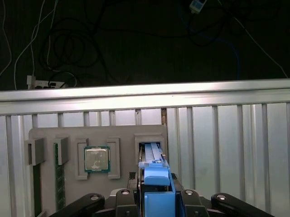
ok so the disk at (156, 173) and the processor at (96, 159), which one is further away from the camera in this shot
The processor.
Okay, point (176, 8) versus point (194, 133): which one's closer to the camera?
Point (194, 133).
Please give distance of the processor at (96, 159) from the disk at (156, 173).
~15.4cm.
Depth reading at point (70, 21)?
~109.1cm.
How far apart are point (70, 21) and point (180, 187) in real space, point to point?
~123.8cm.
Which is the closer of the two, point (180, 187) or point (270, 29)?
Point (180, 187).
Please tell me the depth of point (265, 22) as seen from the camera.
~111.6cm.
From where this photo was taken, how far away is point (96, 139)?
~26.4cm.
